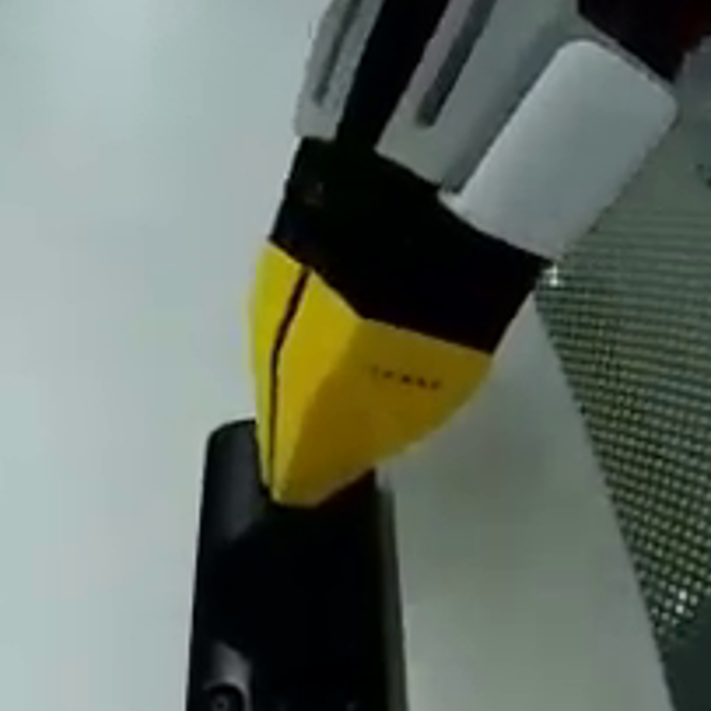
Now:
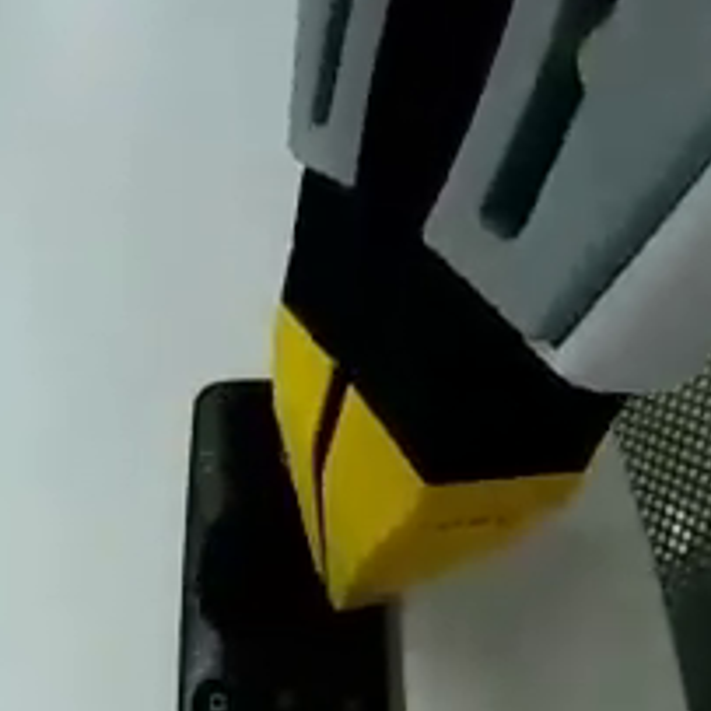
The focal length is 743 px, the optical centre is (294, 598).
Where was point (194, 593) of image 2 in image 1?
[205, 605]
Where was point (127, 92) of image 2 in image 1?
[143, 155]
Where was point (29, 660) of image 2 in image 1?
[42, 671]
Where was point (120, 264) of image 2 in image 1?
[136, 313]
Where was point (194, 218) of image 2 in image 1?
[205, 273]
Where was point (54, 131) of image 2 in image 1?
[74, 189]
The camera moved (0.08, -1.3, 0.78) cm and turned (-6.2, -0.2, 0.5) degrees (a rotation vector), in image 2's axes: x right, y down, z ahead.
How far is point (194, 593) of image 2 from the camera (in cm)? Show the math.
Match in image 1: (205, 605)
Lens distortion: small
Without the rotation = (205, 605) rotated by (6.2, 0.2, -0.5) degrees = (207, 525)
Shift in y = 525 - 593 = -68 px
Pixels from centre = 525 - 598 = -73 px
Depth = (focal length × move down - pixels from centre × move ahead) / shift = (743 × (-1.3) - (-73) × 0.78) / (-68) = (-965.9 - (-56.94)) / (-68) = -908.96 / (-68) = 13.4 cm
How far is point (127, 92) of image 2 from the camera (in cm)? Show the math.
Match in image 1: (143, 155)
Lens distortion: too large to triangulate
Estimated depth ≈ 20.6 cm
